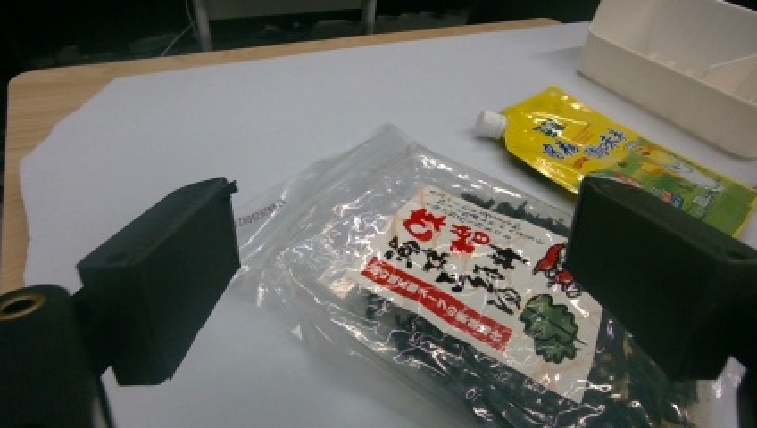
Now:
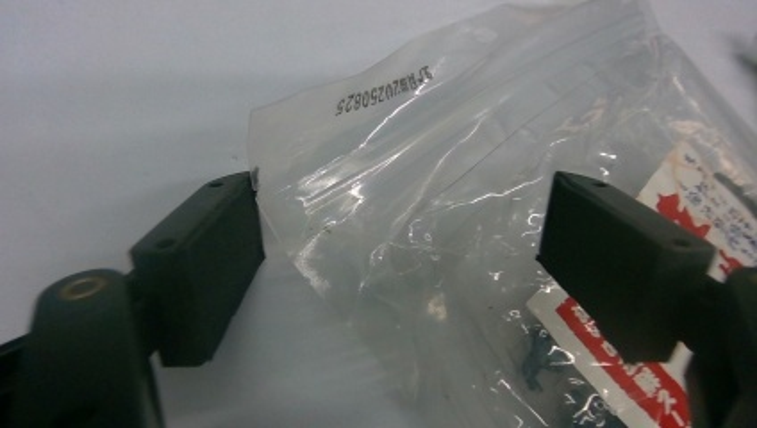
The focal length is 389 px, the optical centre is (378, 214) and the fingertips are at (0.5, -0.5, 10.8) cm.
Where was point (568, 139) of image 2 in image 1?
[359, 205]
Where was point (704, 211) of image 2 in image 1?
[442, 211]
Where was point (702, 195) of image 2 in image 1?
[440, 204]
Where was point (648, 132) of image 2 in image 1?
[405, 187]
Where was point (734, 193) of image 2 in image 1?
[465, 199]
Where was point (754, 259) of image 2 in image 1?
[477, 223]
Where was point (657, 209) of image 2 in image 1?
[410, 217]
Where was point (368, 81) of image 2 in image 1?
[247, 211]
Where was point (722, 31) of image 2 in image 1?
[463, 129]
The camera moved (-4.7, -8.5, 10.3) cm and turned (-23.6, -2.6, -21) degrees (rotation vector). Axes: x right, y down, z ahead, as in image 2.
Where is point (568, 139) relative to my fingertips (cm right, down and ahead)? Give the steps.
In image 1: (359, 205)
Lens distortion: small
Corrected for the turn = (359, 205) rotated by (23.6, 2.6, 21) degrees = (412, 33)
Disparity in x = 412 - 568 = -156 px
Pixels from centre = 412 - 378 = 34 px
Depth = (focal length · move right - pixels from centre · move ahead) / disparity = (389 · (-4.7) - 34 · 10.3) / (-156) = (-1828.3 - 350.2) / (-156) = -2178.5 / (-156) = 14.0 cm
Right of the camera = (x - centre x) · depth / focal length = (568 - 378) · 14.0 / 389 = 6.8 cm
Down from the camera = (y - centre y) · depth / focal length = (139 - 214) · 14.0 / 389 = -2.7 cm
From the fingertips = (right, down, depth) - fingertips = (6.8, -2.7, 14.0) - (0.5, -0.5, 10.8) = (6.3, -2.2, 3.2) cm
Is that point where the fingertips would close? no
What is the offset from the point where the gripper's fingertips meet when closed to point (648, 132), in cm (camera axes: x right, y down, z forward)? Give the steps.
In image 1: (405, 187)
Lens distortion: small
Corrected for the turn = (405, 187) rotated by (23.6, 2.6, 21) degrees = (468, 32)
Disparity in x = 468 - 648 = -180 px
Pixels from centre = 468 - 378 = 90 px
Depth = (focal length · move right - pixels from centre · move ahead) / disparity = (389 · (-4.7) - 90 · 10.3) / (-180) = (-1828.3 - 927) / (-180) = -2755.3 / (-180) = 15.3 cm
Right of the camera ≈ 10.8 cm
Down from the camera ≈ -3.3 cm
From the fingertips = (right, down, depth) - fingertips = (10.8, -3.3, 15.3) - (0.5, -0.5, 10.8) = (10.3, -2.8, 4.5) cm
Is that point where the fingertips would close? no
